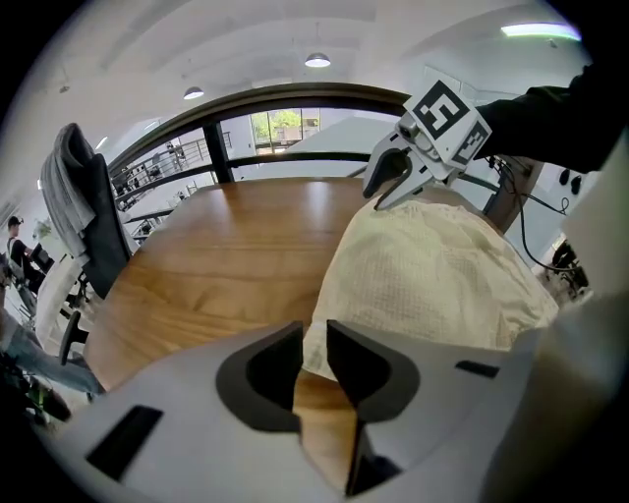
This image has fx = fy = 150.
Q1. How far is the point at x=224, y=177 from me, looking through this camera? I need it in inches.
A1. 19.6 in

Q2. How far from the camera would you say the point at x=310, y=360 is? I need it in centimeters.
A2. 12.1 cm

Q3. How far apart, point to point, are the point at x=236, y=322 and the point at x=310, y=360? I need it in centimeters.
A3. 9.0 cm

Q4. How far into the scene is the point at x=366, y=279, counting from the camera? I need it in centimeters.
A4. 17.8 cm

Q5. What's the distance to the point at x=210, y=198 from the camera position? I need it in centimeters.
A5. 36.9 cm

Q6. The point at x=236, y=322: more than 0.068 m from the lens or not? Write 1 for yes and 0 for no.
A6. 1

